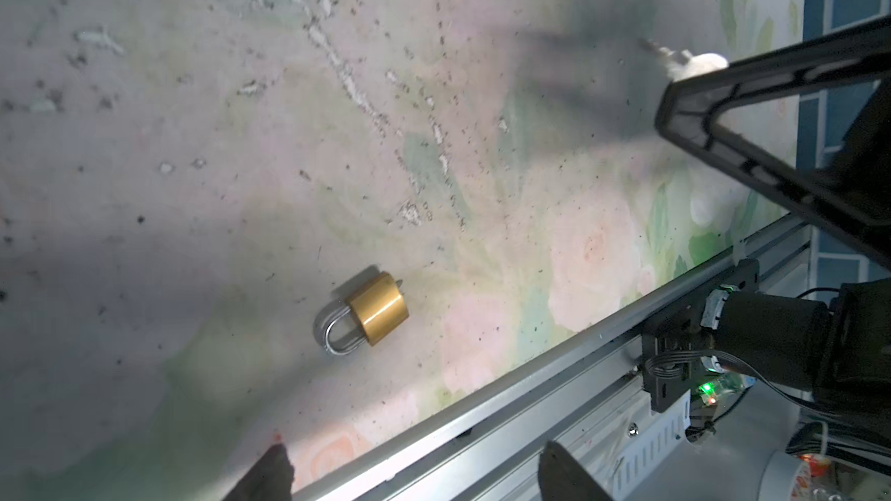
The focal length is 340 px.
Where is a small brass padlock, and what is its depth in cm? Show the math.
Location: (378, 306)
Opposite edges: (323, 348), (400, 292)
Size in the image = √((400 − 323)² + (348 − 292)²) = 95 px
Real size ≈ 3.6 cm
Depth = focal length × real size / size in the image = 340 × 3.6 / 95 = 12.9 cm
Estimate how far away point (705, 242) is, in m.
0.301
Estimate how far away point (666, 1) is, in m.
0.237
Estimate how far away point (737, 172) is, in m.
0.112
